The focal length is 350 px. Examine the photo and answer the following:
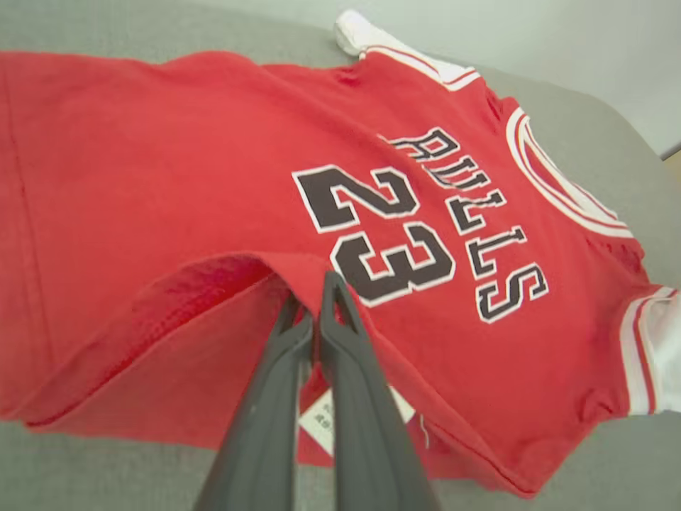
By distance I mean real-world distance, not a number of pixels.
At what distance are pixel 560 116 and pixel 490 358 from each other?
1.143ft

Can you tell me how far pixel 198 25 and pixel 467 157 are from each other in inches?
8.80

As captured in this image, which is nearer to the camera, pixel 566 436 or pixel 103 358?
pixel 103 358

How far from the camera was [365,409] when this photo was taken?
0.062m

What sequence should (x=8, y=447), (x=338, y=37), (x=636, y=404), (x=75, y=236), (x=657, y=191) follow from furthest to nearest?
(x=657, y=191)
(x=338, y=37)
(x=636, y=404)
(x=75, y=236)
(x=8, y=447)

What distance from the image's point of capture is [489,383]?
0.637 ft

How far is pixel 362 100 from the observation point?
257mm

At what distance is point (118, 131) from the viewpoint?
0.161 m

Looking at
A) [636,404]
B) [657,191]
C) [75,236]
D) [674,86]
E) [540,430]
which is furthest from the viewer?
[674,86]

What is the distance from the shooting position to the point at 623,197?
375mm

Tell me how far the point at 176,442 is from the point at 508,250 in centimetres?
22.0

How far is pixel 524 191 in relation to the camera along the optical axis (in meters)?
0.283

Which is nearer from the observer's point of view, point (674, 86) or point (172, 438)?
point (172, 438)

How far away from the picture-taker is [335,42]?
1.002ft

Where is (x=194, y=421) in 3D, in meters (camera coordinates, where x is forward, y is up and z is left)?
(0.131, -0.064, 0.056)

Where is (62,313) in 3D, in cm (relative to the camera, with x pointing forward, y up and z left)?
(12.2, -2.2, 10.5)

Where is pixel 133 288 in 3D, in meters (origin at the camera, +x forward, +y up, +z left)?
(0.136, -0.014, 0.085)

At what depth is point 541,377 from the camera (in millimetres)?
210

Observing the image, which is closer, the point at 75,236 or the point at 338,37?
the point at 75,236

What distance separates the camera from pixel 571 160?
0.364 meters

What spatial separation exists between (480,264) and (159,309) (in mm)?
184

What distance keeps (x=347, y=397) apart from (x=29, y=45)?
251mm

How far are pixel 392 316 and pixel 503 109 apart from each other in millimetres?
259
